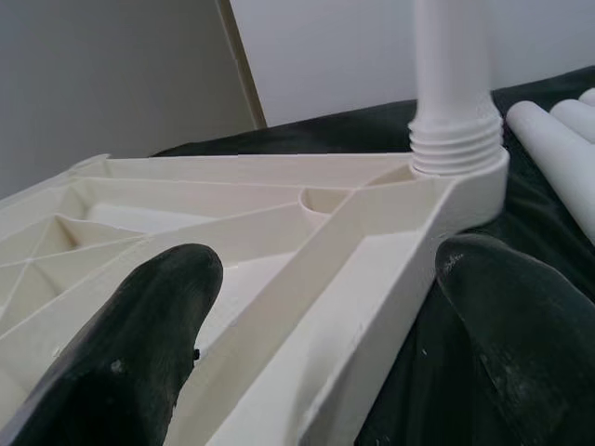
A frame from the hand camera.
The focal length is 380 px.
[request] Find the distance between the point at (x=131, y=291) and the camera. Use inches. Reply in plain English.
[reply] Around 2.8 inches.
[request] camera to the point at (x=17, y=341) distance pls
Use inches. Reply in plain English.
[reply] Somewhere near 7.8 inches.
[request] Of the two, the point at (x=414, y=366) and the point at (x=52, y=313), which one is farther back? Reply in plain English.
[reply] The more distant is the point at (x=52, y=313).
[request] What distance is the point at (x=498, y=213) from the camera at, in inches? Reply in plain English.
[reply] Close to 8.5 inches.
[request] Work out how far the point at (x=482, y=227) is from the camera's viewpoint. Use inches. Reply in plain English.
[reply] Roughly 8.2 inches.
